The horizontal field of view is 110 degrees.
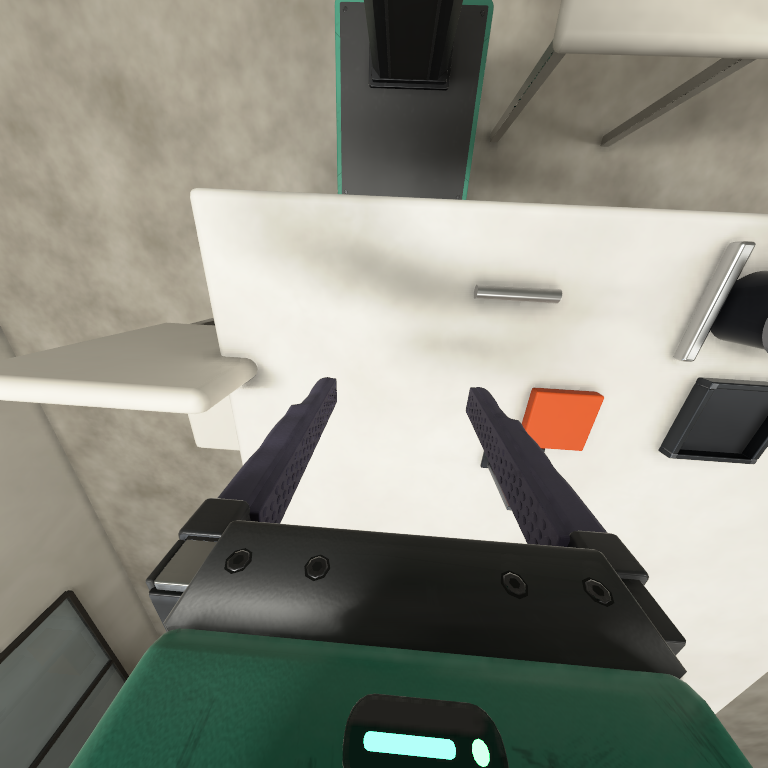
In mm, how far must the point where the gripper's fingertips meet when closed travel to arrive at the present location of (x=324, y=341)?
353

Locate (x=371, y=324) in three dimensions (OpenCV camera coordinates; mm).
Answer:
(-22, -105, 473)

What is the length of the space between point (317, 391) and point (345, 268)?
1.157 feet

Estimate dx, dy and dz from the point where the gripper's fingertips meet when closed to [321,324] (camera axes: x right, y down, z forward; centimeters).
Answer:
(-12.2, -11.2, 31.0)

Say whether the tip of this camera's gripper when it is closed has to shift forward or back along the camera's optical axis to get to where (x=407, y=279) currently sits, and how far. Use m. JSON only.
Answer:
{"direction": "forward", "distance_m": 0.273}

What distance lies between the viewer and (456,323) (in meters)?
0.464

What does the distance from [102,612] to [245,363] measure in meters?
2.791

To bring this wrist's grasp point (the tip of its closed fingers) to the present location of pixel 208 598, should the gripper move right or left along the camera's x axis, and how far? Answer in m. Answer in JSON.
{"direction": "left", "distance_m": 0.041}

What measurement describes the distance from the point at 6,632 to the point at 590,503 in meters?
2.787

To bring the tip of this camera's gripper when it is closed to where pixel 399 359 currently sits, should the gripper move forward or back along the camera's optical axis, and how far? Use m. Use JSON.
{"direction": "forward", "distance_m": 0.328}

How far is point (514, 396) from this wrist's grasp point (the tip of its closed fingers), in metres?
0.418

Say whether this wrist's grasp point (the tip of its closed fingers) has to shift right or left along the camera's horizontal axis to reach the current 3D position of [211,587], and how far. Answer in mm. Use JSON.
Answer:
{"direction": "left", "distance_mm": 41}

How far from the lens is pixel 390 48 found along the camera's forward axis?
60.8cm

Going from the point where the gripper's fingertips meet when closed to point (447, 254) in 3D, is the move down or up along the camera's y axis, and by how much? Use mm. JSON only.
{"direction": "up", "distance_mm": 211}

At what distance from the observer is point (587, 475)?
1.882 ft

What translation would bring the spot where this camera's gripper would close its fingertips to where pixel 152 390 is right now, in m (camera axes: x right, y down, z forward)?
(-0.334, 0.002, 0.207)

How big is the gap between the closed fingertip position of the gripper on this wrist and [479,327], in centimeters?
35.1

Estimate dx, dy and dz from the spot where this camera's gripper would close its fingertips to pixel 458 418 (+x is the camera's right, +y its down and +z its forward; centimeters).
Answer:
(13.8, 6.2, 36.9)

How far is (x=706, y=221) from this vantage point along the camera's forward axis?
38.9 cm

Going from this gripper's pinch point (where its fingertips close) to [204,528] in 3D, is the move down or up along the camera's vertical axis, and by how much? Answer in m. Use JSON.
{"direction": "down", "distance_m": 0.028}
